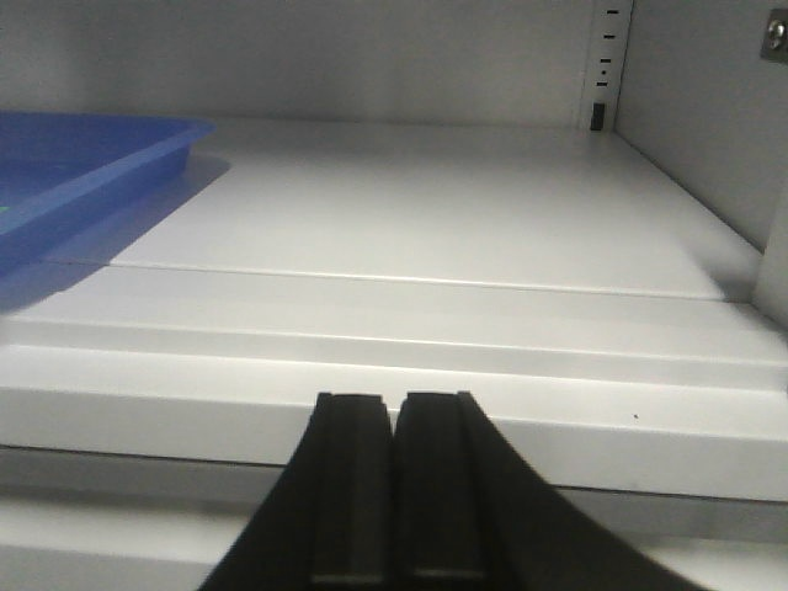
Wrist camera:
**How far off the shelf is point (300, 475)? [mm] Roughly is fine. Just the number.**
45

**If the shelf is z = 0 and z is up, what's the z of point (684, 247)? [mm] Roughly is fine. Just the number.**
0

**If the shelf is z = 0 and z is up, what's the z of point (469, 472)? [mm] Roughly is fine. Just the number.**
44

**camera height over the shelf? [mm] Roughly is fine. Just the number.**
109

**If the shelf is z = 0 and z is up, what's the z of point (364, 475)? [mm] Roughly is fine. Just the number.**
45

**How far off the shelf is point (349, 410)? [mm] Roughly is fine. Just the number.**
42

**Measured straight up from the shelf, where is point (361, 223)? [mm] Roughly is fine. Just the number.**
0

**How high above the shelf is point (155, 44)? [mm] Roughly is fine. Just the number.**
43

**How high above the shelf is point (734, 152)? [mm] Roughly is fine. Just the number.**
31

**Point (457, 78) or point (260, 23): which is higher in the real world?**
point (260, 23)

